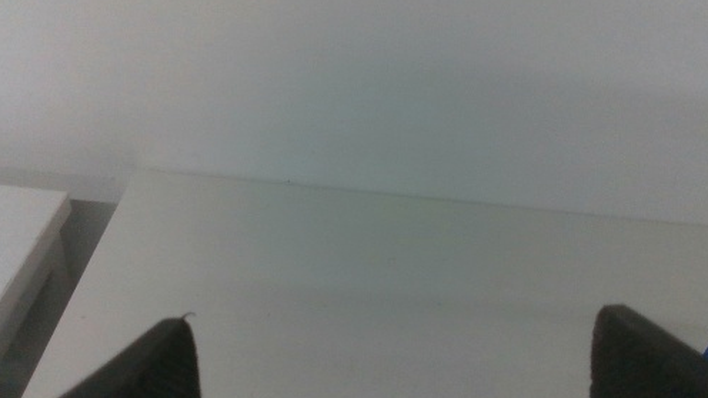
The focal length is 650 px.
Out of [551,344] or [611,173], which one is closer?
[551,344]

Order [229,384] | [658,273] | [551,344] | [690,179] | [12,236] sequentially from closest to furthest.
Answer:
[229,384] → [551,344] → [12,236] → [658,273] → [690,179]

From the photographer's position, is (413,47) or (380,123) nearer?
(413,47)

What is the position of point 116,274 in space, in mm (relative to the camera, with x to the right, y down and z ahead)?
(-219, 70, 608)

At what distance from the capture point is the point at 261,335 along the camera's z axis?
1.853 ft

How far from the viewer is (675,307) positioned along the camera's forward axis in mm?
645

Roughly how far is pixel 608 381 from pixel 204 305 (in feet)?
1.68

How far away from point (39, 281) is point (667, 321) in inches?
23.64

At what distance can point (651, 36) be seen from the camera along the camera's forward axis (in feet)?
2.07

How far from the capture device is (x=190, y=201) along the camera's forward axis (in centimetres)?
70.9

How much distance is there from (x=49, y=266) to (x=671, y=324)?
0.60 metres

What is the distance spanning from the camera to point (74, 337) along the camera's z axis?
0.55 meters

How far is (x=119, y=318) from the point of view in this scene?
0.56 meters

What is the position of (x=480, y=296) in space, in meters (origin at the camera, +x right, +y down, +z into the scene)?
(0.124, 0.095, 0.631)

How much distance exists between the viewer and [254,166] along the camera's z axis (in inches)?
29.15

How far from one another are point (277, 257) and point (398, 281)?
0.12 meters

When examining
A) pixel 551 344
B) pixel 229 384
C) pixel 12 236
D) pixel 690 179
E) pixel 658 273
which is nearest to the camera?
pixel 229 384

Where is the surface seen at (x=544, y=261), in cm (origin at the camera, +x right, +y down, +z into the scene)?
(20.3, 6.7, 68.4)

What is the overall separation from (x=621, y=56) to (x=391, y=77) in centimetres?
23.2

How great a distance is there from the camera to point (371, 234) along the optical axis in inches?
27.32

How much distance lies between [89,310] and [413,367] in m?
0.28

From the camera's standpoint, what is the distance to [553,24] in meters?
0.63
